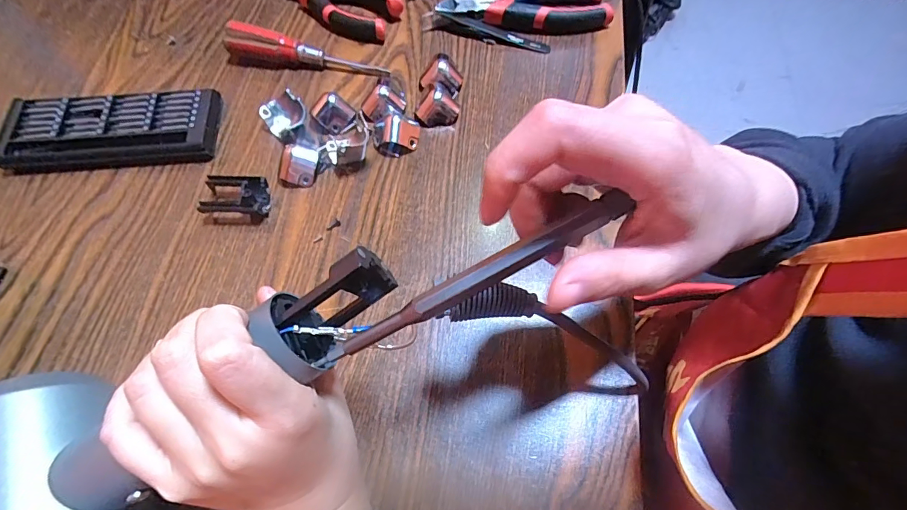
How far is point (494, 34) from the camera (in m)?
0.388
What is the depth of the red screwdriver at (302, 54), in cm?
37.3
